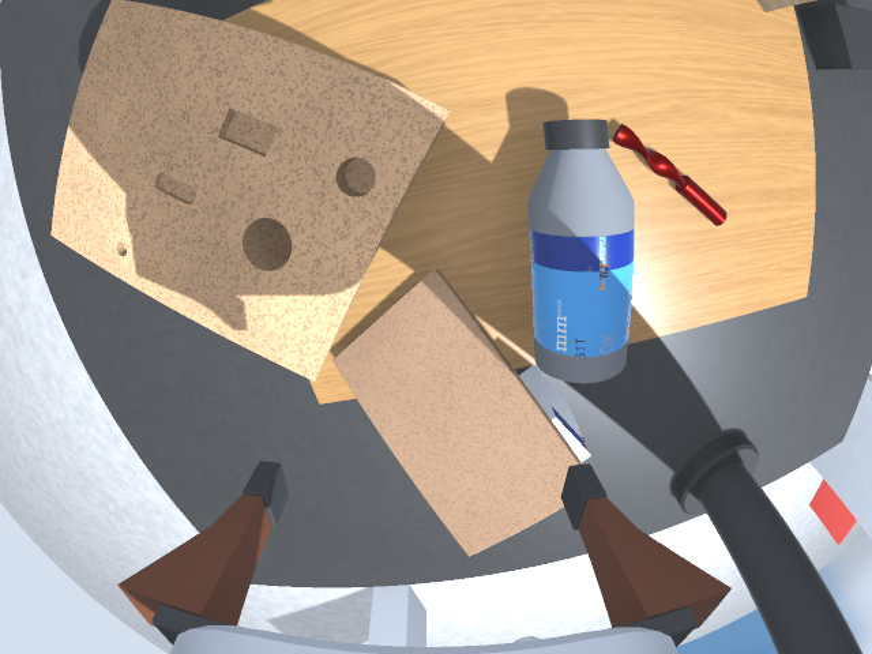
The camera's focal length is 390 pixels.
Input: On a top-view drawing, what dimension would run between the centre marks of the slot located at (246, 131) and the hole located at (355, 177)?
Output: 0.051 metres.
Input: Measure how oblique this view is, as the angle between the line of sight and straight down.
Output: 25 deg.
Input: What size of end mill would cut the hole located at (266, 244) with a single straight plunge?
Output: 0.023 metres.
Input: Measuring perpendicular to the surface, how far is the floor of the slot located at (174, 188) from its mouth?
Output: 0.004 metres.
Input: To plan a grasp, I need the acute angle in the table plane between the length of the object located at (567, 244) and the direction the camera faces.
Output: 7 deg.
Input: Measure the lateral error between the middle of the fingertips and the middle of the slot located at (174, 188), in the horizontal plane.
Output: 0.144 metres.
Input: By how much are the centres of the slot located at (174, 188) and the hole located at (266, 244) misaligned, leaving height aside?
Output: 0.053 metres.
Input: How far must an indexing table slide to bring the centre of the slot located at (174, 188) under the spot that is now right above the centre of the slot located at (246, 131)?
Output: 0.043 metres.
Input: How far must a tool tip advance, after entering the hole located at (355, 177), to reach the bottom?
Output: 0.017 metres.
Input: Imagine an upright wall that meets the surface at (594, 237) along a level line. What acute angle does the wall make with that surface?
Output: 82 deg.
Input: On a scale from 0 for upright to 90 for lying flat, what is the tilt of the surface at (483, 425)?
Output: 58 deg.
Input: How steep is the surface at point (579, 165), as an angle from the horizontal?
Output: 33 deg.
